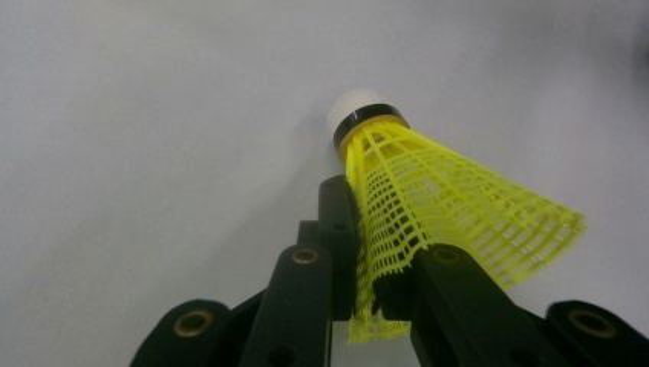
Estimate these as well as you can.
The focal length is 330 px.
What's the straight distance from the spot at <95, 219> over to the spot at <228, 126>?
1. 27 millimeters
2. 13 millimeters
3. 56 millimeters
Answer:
3.
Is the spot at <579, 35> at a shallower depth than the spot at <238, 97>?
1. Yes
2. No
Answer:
2.
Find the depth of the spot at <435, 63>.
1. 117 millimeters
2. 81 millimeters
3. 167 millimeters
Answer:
3.
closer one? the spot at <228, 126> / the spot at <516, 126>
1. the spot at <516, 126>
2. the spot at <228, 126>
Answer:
2.
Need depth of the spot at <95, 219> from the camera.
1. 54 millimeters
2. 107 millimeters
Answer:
2.
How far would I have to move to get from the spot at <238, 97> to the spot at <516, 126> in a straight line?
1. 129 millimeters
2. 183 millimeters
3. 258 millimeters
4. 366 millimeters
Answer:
1.
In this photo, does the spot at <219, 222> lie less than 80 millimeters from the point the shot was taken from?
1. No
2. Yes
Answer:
1.
